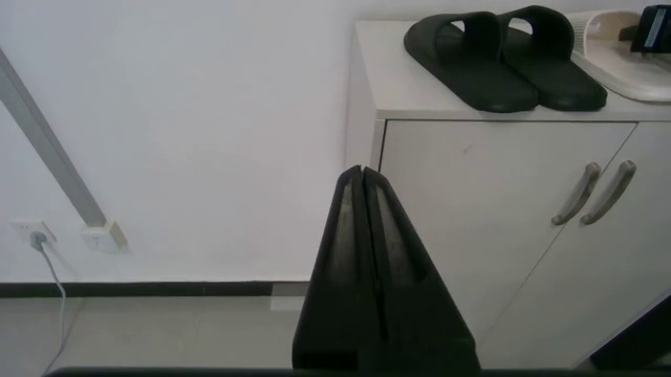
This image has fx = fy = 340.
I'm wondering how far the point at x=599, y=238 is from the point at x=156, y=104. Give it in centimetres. 64.9
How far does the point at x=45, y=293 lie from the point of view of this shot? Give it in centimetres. 86.2
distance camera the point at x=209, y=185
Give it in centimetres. 65.7
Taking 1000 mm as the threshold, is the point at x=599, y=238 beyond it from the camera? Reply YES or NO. NO
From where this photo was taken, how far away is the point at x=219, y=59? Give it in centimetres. 50.6
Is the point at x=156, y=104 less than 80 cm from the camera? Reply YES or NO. YES
